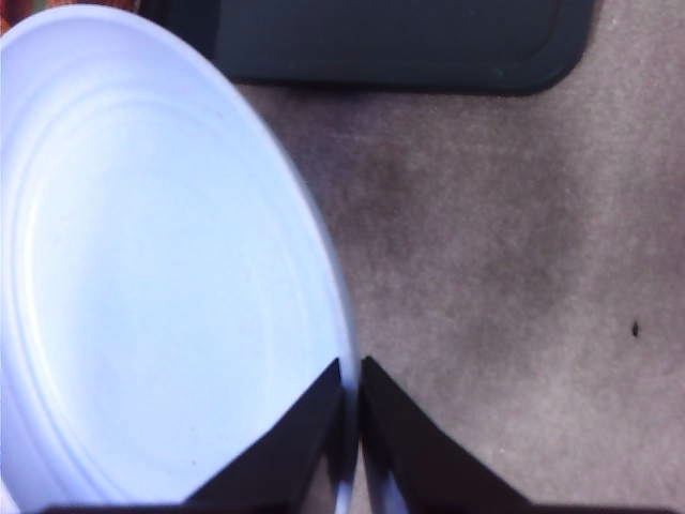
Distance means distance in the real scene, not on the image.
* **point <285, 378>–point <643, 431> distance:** 13.4 cm
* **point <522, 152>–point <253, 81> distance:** 14.9 cm
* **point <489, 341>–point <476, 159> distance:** 7.9 cm
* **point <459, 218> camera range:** 21.3 cm
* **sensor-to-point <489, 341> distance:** 20.3 cm
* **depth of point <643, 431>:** 17.7 cm
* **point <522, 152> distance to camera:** 20.3 cm
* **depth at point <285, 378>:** 14.1 cm
